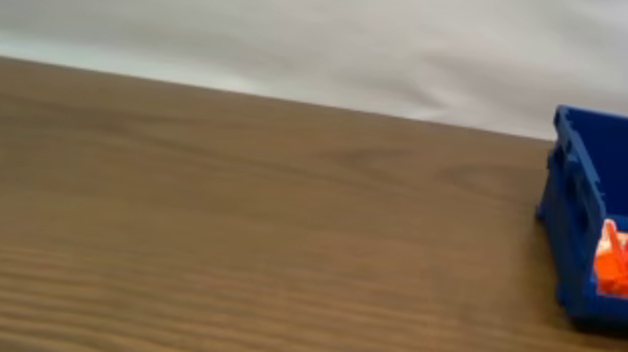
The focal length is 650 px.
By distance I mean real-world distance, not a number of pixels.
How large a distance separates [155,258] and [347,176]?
168mm

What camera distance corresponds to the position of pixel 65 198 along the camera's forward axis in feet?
1.486

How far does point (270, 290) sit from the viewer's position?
1.255 feet

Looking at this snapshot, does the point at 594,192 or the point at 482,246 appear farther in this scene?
the point at 482,246

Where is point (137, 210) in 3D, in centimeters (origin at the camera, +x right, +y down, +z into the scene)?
(-11.3, 2.3, 44.7)

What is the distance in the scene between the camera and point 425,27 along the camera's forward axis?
1.869 feet

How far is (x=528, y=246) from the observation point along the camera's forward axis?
1.448 feet

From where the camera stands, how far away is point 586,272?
1.141 feet

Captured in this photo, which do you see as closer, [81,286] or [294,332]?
[294,332]

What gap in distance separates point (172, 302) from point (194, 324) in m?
0.022

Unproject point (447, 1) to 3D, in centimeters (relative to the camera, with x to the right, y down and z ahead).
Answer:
(11.5, -14.8, 55.6)

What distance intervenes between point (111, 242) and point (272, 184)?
125mm

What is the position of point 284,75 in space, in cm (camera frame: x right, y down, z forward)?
(-2.4, -9.1, 61.6)

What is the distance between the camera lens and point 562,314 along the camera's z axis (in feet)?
1.240

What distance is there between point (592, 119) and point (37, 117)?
426 mm

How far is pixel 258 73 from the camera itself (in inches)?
24.41

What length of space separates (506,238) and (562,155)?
0.072 metres

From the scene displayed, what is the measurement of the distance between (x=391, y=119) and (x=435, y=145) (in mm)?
59

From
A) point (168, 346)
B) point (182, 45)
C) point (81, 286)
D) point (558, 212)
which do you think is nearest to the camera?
point (168, 346)

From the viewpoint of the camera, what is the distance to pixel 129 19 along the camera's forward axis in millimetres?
622

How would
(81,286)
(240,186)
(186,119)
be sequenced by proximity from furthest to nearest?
(186,119)
(240,186)
(81,286)

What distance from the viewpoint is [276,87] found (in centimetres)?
62.2

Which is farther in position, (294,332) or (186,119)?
(186,119)
